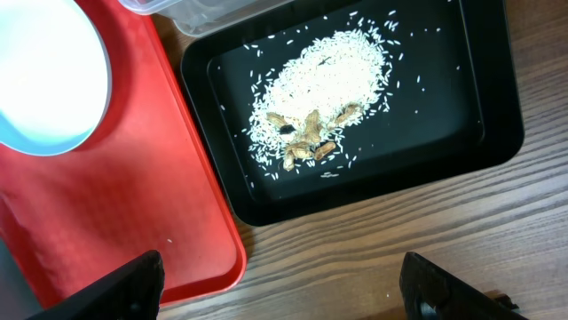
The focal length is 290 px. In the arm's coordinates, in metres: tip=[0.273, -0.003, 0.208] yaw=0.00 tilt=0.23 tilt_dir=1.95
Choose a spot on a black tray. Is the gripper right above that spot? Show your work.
Black tray: pixel (432, 145)
Where the gripper would land: (300, 150)
Error right in the image ≈ 0.133 m
Error up in the image ≈ 0.008 m
Image right, in the arm's axes = (cos(yaw), sin(yaw)) = (cos(0.00), sin(0.00)) = (1.000, 0.000)
Image up, in the arm's axes = (-sin(yaw), cos(yaw)) = (0.000, 1.000)
Move = error right × image right + error up × image up = 0.133 × (1.000, 0.000) + 0.008 × (0.000, 1.000) = (0.133, 0.008) m
Target = tip + move = (0.273, -0.003) + (0.133, 0.008) = (0.406, 0.005) m
Length of the move = √(0.133² + 0.008²) = 0.133 m
Lined up (within 0.02 m)? 0.133 ≥ 0.02, so no
